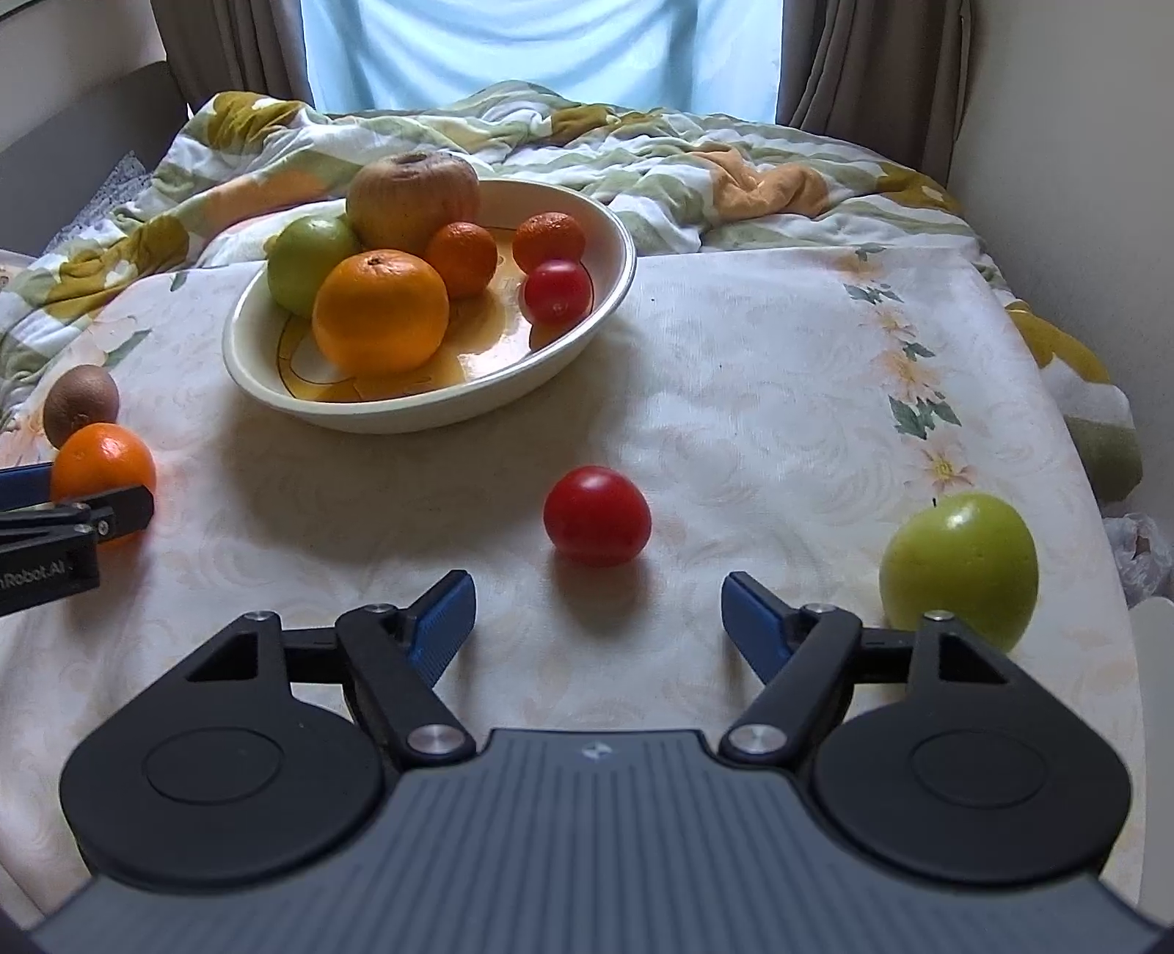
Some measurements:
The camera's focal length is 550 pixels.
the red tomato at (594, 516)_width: 33mm
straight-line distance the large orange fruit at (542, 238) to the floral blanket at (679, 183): 500mm
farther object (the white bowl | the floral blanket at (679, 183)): The floral blanket
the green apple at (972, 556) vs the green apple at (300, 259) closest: The green apple at (972, 556)
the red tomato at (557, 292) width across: 31mm
